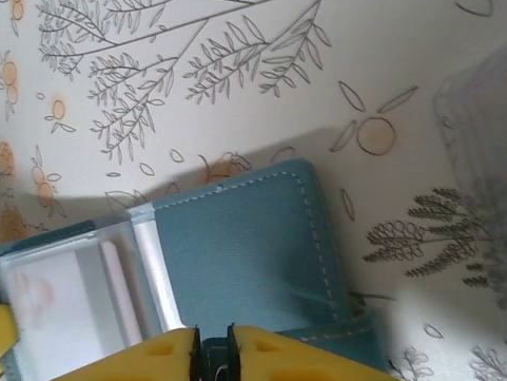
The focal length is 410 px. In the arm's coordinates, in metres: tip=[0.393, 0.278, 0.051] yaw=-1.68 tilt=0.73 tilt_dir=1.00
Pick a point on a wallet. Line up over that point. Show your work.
Wallet: at (238, 249)
Spot straight below the gripper: (214, 345)
Offset right in the image ~ -0.011 m, ignoring height (the point only appears right of the landing spot because of the viewpoint)
Offset up in the image ~ 0.015 m
Image right, in the arm's axes = (cos(yaw), sin(yaw)) = (cos(-1.68), sin(-1.68)) = (-0.109, -0.994)
Image up, in the arm's axes = (-sin(yaw), cos(yaw)) = (0.994, -0.109)
Move = offset right * image right + offset up * image up = -0.011 * (-0.109, -0.994) + 0.015 * (0.994, -0.109) = (0.016, 0.009) m
Target = tip + move = (0.393, 0.278) + (0.016, 0.009) = (0.409, 0.287) m
Distance to move = sqrt(0.016**2 + 0.009**2) = 0.018 m
Lined up to begin with (within 0.02 m)? 0.018 < 0.02, so yes
